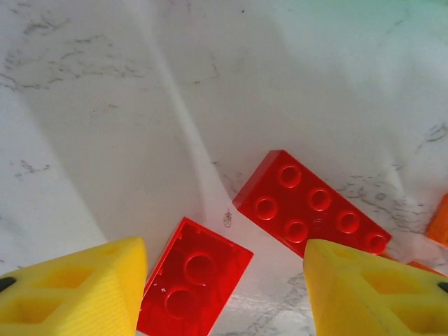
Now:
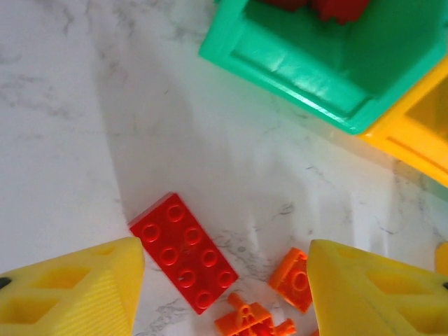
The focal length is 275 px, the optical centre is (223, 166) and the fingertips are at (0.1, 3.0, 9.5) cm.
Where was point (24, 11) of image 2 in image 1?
out of view
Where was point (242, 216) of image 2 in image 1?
[374, 154]
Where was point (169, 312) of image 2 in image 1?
[302, 283]
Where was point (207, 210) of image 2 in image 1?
[325, 158]
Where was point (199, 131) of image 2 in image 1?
[297, 55]
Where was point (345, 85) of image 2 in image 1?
out of view
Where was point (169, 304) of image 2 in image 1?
[300, 274]
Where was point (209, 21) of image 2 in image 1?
out of view
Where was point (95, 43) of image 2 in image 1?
out of view
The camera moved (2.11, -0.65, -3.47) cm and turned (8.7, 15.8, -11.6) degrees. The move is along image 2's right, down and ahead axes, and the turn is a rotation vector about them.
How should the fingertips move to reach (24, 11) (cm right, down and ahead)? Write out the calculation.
Same point in image 1: out of view, so can't triangulate
Depth by eye ≈ 14.4 cm
Right of the camera = (x - centre x) * depth / focal length = (24 - 223) * 14.4 / 275 = -10.4 cm
Down from the camera = (y - centre y) * depth / focal length = (11 - 166) * 14.4 / 275 = -8.1 cm
From the fingertips = (right, down, depth) - fingertips = (-10.4, -8.1, 14.4) - (0.1, 3.0, 9.5) = (-10.5, -11.1, 4.9) cm
Between the fingers? no
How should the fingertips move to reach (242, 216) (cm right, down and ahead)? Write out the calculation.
Same point in image 1: (374, 154)
Lens distortion: small
Corrected for the turn = (374, 154) rotated by (-8.7, -15.8, 11.6) degrees = (283, 216)
Disparity in x = 283 - 242 = 41 px
Pixels from centre = 283 - 223 = 60 px
Depth = (focal length * move right - pixels from centre * move ahead) / disparity = (275 * 2.11 - 60 * (-3.47)) / 41 = (580.25 - (-208.2)) / 41 = 788.45 / 41 = 19.2 cm
Right of the camera = (x - centre x) * depth / focal length = (242 - 223) * 19.2 / 275 = 1.3 cm
Down from the camera = (y - centre y) * depth / focal length = (216 - 166) * 19.2 / 275 = 3.5 cm
From the fingertips = (right, down, depth) - fingertips = (1.3, 3.5, 19.2) - (0.1, 3.0, 9.5) = (1.2, 0.5, 9.7) cm
Between the fingers? no
